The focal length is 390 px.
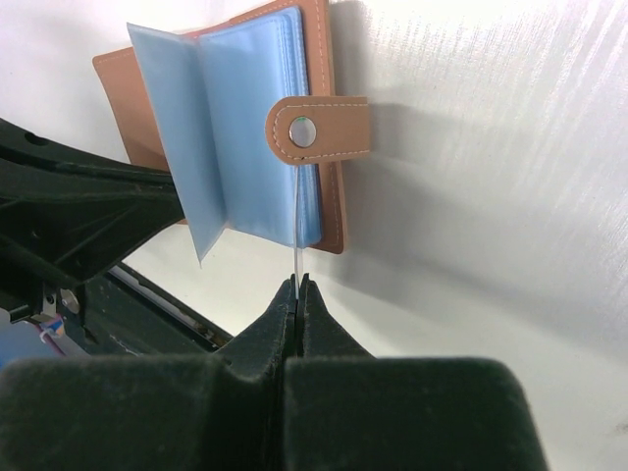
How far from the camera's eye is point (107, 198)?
0.181 meters

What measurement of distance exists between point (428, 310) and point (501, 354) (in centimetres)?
3.5

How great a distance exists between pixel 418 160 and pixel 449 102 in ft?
0.081

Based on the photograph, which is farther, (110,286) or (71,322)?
(71,322)

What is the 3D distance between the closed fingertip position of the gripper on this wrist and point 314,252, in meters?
0.053

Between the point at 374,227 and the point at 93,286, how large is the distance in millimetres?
298

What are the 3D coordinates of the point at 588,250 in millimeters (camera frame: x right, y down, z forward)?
(95, 5, 134)

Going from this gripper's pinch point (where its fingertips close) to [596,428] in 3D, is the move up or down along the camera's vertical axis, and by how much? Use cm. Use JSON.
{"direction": "down", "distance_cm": 5.8}

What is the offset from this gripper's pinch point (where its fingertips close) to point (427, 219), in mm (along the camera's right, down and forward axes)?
(52, -27, 13)

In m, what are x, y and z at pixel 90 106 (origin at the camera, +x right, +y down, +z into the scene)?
(-0.154, -0.090, 0.260)

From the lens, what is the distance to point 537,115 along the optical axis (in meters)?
0.128

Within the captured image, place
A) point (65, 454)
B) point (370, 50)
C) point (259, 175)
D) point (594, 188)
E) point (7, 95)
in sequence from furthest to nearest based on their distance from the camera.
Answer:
point (7, 95), point (259, 175), point (370, 50), point (594, 188), point (65, 454)

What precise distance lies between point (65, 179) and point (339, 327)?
148 mm

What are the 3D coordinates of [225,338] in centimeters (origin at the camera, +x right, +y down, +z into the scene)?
(-6.6, 7.3, 27.8)

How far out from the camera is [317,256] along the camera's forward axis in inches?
7.88

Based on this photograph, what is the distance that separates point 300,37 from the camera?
0.134 metres

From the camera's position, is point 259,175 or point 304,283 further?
point 259,175

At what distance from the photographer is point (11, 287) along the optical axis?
7.08 inches

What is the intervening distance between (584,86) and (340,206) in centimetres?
9.2

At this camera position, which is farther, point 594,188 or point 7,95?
point 7,95

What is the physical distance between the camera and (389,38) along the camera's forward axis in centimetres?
14.4

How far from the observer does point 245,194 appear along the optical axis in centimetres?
18.3

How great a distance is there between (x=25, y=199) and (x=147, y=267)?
0.143m

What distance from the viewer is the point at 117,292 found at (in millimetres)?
335

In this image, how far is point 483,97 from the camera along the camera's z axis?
0.442ft

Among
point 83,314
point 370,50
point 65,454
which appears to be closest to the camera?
point 65,454

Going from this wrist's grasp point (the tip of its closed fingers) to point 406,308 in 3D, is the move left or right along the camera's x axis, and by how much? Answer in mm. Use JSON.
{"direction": "right", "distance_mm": 49}
